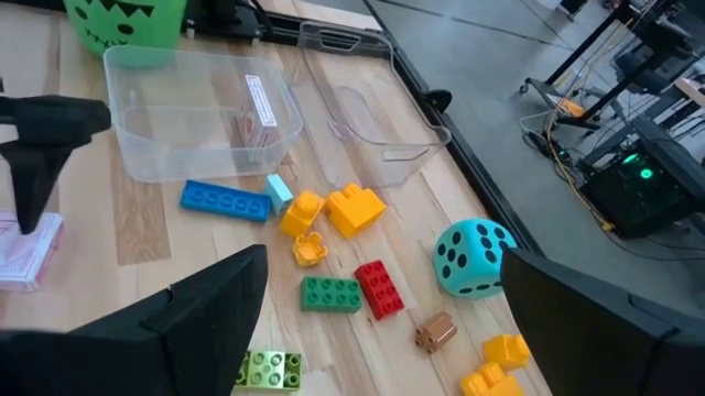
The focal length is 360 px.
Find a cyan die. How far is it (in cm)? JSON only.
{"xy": [470, 243], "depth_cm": 44.2}
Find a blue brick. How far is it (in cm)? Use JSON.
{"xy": [212, 198], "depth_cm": 41.1}
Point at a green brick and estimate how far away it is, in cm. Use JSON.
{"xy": [332, 295], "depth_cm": 38.8}
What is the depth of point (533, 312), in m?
0.090
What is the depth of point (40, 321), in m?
0.291
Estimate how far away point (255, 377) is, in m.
0.313
